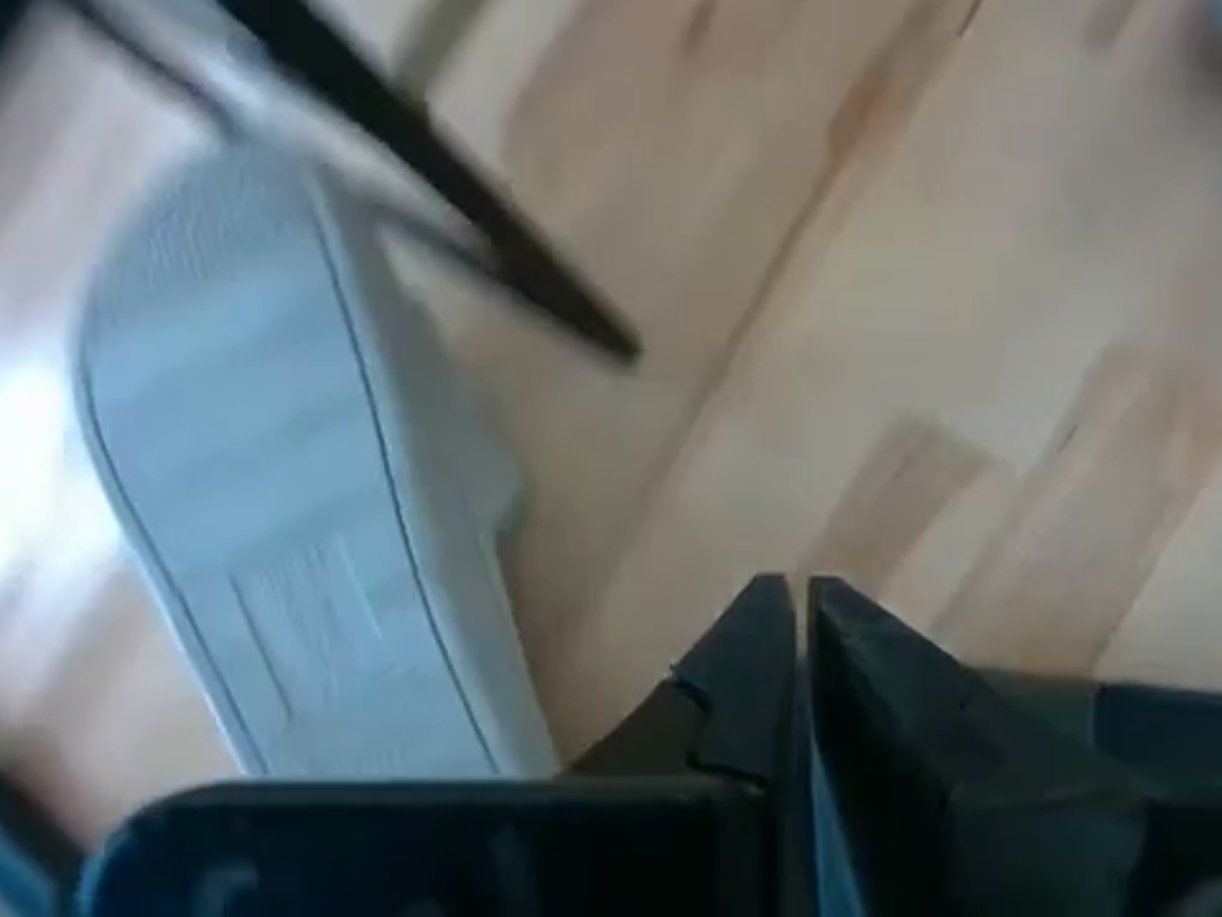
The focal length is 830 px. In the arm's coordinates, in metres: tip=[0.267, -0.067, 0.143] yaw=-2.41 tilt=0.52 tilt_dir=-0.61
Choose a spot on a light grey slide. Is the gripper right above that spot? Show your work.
Light grey slide: at (304, 462)
Where the gripper would land: (821, 601)
Offset right in the image ≈ -0.137 m
Offset up in the image ≈ 0.038 m
Image right, in the arm's axes = (cos(yaw), sin(yaw)) = (cos(-2.41), sin(-2.41)) = (-0.744, -0.668)
Image up, in the arm's axes = (-sin(yaw), cos(yaw)) = (0.668, -0.744)
Move = offset right × image right + offset up × image up = -0.137 × (-0.744, -0.668) + 0.038 × (0.668, -0.744) = (0.127, 0.063) m
New position = tip + move = (0.267, -0.067) + (0.127, 0.063) = (0.394, -0.004) m
Distance to move = √(0.127² + 0.063²) = 0.142 m
Lined up (within 0.02 m)? 0.142 ≥ 0.02, so no
